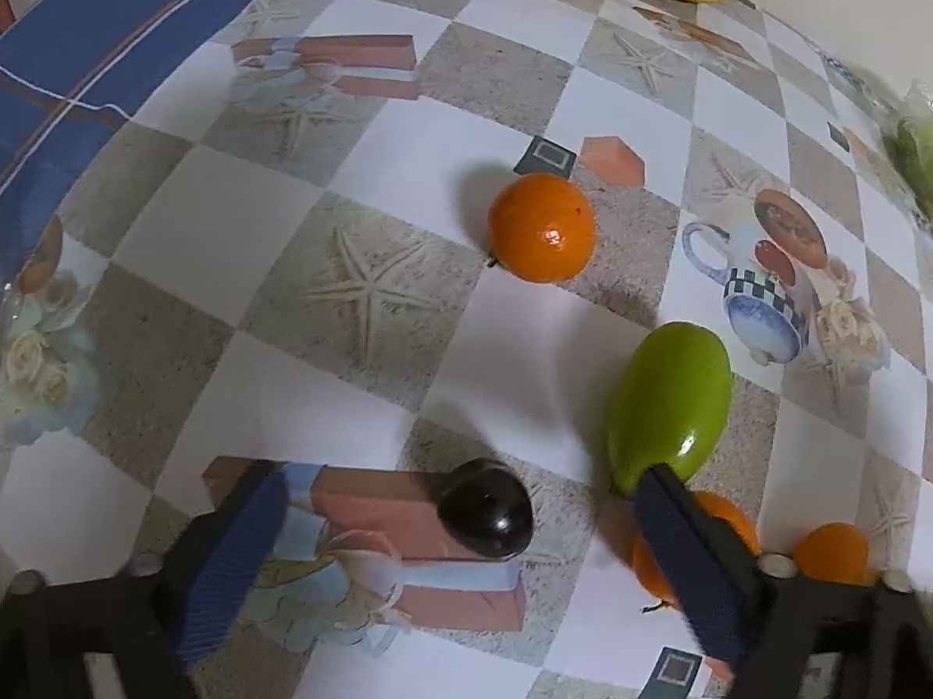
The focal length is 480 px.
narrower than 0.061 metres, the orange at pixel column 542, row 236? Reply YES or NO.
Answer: YES
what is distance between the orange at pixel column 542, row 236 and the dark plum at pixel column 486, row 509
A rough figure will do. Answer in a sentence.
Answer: A string stretched from the orange at pixel column 542, row 236 to the dark plum at pixel column 486, row 509 would measure 8 centimetres.
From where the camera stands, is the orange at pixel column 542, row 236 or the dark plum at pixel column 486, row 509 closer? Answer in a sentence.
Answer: Of the dark plum at pixel column 486, row 509 and the orange at pixel column 542, row 236, the one nearer the lens is the dark plum.
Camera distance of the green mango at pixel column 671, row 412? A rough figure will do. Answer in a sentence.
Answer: From where the picture was taken, the green mango at pixel column 671, row 412 is about 12 centimetres away.
